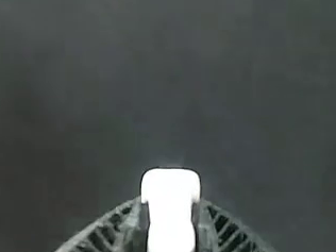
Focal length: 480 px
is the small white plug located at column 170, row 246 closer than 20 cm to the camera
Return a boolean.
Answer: true
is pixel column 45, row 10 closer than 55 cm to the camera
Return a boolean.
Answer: true
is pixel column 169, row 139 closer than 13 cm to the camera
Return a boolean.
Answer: false
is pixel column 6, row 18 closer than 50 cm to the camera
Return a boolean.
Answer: true
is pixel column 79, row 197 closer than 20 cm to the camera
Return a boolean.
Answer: false
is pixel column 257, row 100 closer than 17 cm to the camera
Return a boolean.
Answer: false
